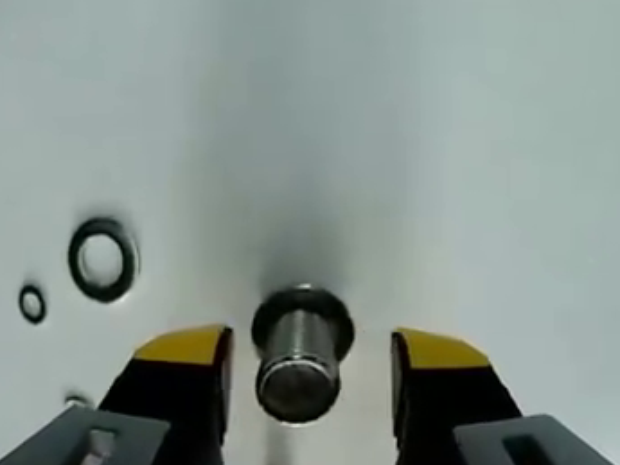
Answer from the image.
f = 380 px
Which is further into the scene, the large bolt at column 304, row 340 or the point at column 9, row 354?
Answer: It's the point at column 9, row 354.
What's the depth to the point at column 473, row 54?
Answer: That's 5.7 inches.
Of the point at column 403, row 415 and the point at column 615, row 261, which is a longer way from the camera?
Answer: Probably the point at column 615, row 261.
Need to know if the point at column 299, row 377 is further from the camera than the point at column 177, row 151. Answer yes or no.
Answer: no
